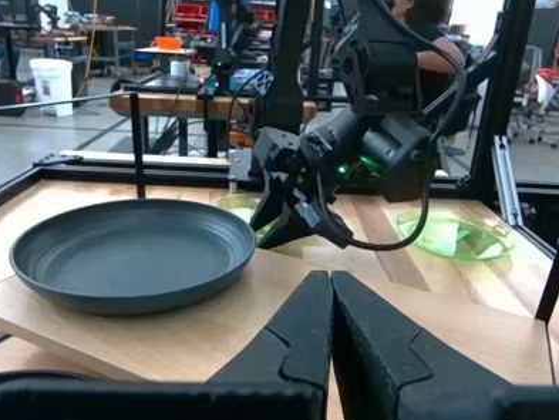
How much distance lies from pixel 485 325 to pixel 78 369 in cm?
32.0

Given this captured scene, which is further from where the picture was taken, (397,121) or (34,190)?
(34,190)

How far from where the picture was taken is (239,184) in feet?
2.551

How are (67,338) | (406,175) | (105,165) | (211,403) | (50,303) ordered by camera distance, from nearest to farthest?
1. (211,403)
2. (67,338)
3. (50,303)
4. (406,175)
5. (105,165)

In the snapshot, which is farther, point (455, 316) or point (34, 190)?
point (34, 190)

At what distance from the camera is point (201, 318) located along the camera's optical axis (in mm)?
349

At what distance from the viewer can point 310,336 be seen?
0.231 feet

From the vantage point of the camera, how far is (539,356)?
32.4 centimetres

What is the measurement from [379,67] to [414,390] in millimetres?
445

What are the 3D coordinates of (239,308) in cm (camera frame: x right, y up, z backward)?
(-3.1, -7.7, -36.4)

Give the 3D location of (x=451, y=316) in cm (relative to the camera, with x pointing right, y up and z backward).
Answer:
(13.9, -8.6, -36.6)

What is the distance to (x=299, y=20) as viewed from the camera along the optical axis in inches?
24.97

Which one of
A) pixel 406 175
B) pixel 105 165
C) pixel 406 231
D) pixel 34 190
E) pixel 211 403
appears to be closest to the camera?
pixel 211 403

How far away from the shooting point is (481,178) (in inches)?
31.68

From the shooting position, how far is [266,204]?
1.873ft

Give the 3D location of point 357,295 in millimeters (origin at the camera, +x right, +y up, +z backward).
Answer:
(15, -16, -88)

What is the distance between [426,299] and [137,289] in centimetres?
24.1

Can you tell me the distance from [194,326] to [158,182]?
49.2cm

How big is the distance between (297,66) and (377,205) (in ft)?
0.862

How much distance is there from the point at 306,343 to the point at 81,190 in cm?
75.2

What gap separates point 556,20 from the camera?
3.791 m

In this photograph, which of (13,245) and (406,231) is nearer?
(13,245)

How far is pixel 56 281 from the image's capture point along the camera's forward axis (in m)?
0.375
